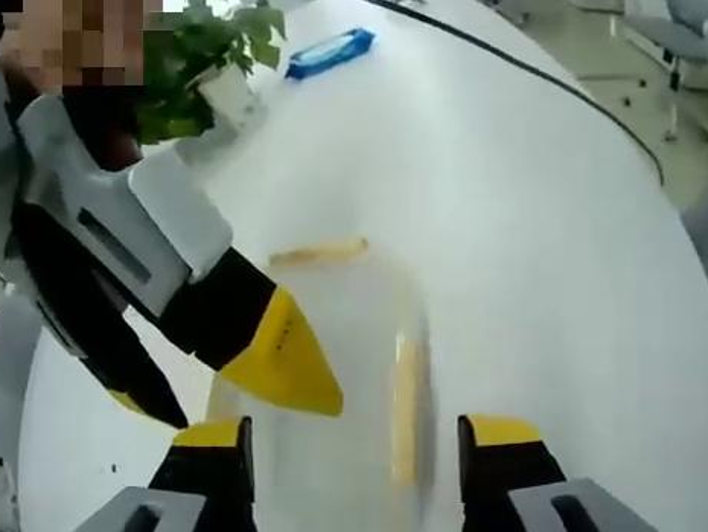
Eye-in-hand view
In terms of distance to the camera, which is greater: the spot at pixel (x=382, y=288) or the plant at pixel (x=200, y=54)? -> the plant at pixel (x=200, y=54)
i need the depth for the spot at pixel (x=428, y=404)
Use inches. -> 7.4 inches
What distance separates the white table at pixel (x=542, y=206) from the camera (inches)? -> 8.8 inches
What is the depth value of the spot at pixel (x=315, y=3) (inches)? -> 44.2 inches
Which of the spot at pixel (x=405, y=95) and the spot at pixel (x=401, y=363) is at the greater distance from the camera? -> the spot at pixel (x=405, y=95)
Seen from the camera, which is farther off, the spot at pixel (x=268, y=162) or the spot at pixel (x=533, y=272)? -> the spot at pixel (x=268, y=162)
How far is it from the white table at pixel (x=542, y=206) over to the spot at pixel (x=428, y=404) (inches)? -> 6.9 inches
